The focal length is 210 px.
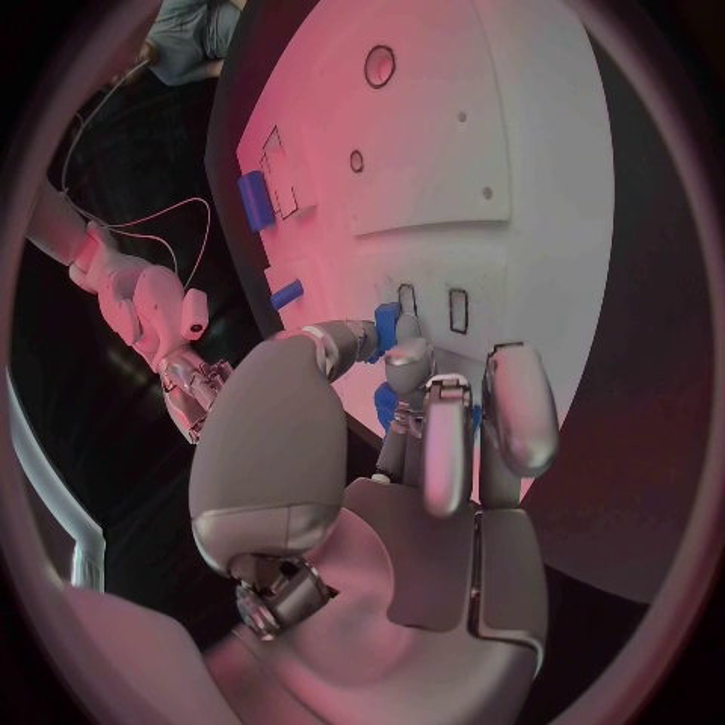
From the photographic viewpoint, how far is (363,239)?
0.499 ft

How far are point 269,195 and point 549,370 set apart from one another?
29.7cm

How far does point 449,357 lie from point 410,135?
12.0 cm

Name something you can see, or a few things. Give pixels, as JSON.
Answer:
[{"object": "small blue peg", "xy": [388, 323]}]

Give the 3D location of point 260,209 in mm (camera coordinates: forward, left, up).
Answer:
(198, 126, 146)

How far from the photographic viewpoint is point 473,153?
0.230ft

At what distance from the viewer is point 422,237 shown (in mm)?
118

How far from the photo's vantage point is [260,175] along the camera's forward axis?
183 millimetres

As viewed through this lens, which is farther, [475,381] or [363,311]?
[363,311]

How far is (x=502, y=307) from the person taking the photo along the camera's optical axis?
10.1 centimetres

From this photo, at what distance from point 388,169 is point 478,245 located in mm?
64

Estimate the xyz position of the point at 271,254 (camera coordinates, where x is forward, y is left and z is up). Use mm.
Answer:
(279, 147, 133)

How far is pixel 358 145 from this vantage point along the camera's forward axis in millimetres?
106

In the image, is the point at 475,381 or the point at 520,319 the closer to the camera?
the point at 520,319

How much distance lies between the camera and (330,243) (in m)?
0.18

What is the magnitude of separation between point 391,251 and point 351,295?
6.8cm

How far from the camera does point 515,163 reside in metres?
0.06

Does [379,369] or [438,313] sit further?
[379,369]
